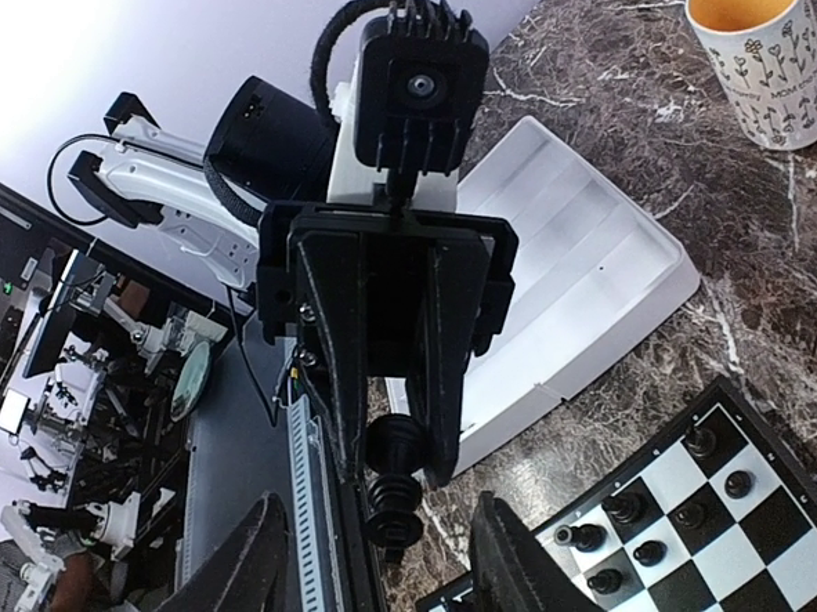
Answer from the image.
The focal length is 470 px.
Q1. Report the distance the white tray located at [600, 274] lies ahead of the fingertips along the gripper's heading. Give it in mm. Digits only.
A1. 258

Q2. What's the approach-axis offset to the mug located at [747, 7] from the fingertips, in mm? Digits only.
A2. 231

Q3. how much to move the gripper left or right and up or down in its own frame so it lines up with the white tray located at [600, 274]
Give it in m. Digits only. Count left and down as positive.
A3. -0.177, 0.059

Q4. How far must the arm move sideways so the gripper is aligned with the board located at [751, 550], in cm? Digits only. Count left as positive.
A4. -19.4

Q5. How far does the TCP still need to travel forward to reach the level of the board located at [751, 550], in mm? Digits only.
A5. 27

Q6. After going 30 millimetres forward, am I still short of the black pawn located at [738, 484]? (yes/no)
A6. yes

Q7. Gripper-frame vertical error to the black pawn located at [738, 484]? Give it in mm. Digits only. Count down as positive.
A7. 90

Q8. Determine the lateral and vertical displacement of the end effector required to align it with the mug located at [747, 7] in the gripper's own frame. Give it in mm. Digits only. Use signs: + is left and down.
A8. -266, -167

